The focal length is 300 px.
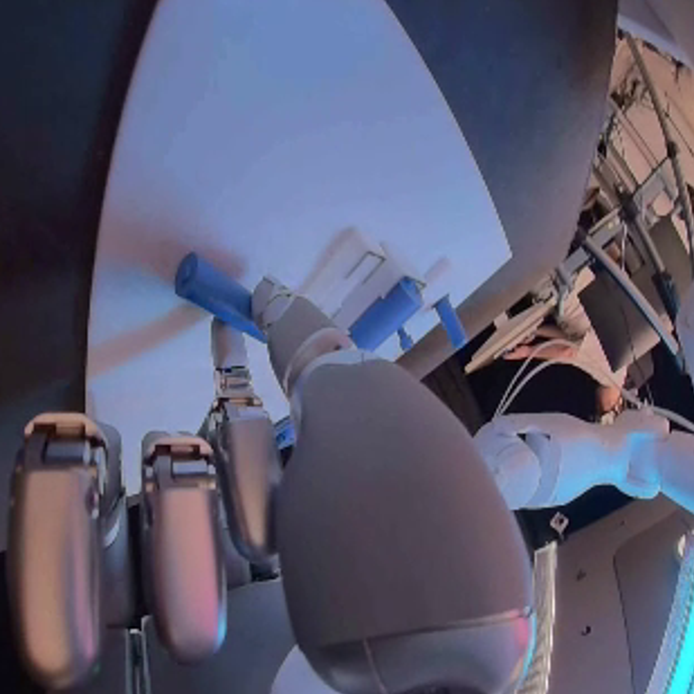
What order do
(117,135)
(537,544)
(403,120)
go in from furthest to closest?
(537,544)
(403,120)
(117,135)

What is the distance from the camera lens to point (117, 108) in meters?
0.056

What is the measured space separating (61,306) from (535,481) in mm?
507

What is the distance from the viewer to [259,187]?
0.103 m

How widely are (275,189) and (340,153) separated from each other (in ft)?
0.093

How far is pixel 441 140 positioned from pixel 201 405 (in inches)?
7.79

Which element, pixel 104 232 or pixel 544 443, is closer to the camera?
pixel 104 232

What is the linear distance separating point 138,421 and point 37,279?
0.379 feet

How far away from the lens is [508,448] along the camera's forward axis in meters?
0.377

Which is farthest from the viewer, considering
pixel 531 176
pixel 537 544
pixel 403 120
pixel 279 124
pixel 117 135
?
pixel 537 544

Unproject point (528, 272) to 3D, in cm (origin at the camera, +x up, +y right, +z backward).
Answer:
(11.5, 33.5, -51.0)

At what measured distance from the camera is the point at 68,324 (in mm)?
86

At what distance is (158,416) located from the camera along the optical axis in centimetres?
17.2

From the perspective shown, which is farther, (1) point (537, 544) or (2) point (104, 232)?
(1) point (537, 544)

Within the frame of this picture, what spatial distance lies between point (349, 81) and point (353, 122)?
0.015 m

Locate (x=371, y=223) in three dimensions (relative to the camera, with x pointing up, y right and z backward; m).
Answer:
(0.052, 0.014, -0.158)

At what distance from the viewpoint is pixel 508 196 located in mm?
230

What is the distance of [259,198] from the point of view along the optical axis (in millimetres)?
107

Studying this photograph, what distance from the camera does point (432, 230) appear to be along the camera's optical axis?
20.0 centimetres

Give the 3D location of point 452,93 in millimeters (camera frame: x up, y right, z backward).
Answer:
(92, 50, -119)

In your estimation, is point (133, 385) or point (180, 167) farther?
point (133, 385)

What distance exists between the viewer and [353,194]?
134 mm

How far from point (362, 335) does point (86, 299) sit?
0.158m
